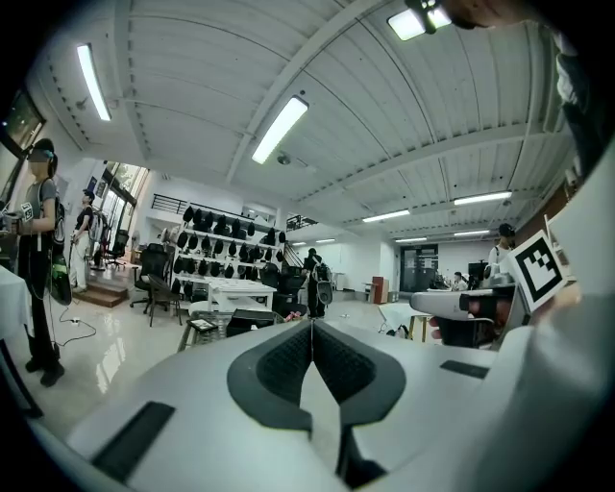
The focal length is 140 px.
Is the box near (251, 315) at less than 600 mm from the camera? no
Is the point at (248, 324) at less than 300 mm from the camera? no
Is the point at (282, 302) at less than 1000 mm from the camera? no
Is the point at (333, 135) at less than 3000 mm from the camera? yes
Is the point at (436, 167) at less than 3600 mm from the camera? yes
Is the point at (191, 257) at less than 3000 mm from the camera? yes
